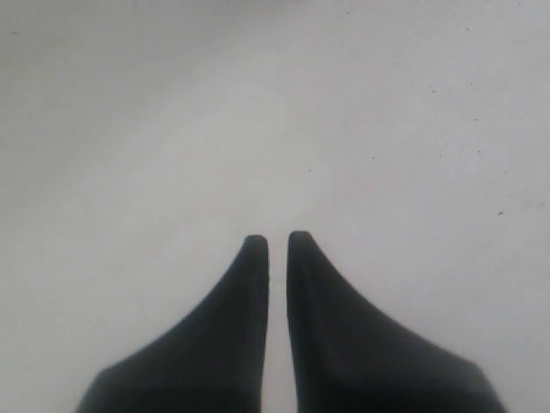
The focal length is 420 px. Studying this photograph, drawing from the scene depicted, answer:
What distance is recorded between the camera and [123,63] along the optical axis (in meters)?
0.404

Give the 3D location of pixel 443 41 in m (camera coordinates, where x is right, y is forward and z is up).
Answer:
(0.136, 0.343, 0.117)

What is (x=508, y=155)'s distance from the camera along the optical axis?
13.01 inches

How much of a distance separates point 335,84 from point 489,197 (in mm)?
152

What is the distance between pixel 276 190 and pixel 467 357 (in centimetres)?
19.9

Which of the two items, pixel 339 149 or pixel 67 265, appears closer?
pixel 339 149

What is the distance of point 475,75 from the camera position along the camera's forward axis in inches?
13.27

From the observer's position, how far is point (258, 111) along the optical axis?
1.229 feet

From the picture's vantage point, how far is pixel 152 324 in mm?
388

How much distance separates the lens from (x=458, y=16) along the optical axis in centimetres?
34.1

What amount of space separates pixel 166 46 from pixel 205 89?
58 millimetres

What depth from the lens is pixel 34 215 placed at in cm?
41.9

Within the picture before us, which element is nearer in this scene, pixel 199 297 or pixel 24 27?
pixel 199 297

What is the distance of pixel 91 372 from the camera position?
0.400 m

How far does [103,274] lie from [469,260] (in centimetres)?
32.2

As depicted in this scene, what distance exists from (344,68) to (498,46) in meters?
0.119

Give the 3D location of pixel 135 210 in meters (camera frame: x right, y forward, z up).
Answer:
(-0.129, 0.397, -0.021)

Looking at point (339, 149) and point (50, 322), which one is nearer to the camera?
point (339, 149)

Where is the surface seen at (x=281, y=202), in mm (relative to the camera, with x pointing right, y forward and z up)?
(7, 368, -13)

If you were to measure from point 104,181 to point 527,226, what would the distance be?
1.197 feet

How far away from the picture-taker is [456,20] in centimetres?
34.1
